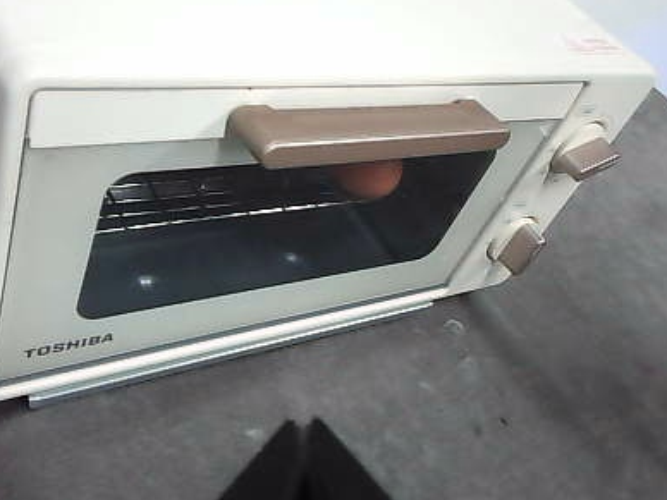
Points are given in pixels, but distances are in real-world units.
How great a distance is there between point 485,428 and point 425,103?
23.3cm

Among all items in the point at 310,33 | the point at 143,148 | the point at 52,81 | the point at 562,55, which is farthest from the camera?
the point at 562,55

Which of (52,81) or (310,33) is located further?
(310,33)

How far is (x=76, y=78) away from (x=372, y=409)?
286 mm

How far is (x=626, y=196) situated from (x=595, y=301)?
20.4 centimetres

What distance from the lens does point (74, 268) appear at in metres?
0.315

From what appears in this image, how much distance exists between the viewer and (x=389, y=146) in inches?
12.43

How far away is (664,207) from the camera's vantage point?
816 millimetres

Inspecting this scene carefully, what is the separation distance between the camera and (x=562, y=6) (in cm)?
47.6

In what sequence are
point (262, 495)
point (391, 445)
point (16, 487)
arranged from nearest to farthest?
point (262, 495), point (16, 487), point (391, 445)

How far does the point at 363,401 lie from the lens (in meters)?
0.469

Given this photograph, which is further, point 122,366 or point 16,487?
point 122,366

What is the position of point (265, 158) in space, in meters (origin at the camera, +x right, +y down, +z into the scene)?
(-0.025, -0.033, 0.282)

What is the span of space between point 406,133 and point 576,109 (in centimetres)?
15.3

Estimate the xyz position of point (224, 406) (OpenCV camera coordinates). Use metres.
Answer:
(-0.060, 0.086, 0.428)

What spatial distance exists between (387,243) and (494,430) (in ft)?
0.476

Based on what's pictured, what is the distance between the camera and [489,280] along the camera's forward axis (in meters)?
0.546

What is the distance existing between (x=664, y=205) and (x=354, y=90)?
0.598 meters

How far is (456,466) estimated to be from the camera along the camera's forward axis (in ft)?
1.508

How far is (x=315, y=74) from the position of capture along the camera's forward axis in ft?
0.997

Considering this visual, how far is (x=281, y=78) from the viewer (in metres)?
0.294

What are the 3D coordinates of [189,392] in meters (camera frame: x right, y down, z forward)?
(-0.079, 0.079, 0.426)

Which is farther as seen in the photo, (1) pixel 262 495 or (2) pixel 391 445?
(2) pixel 391 445
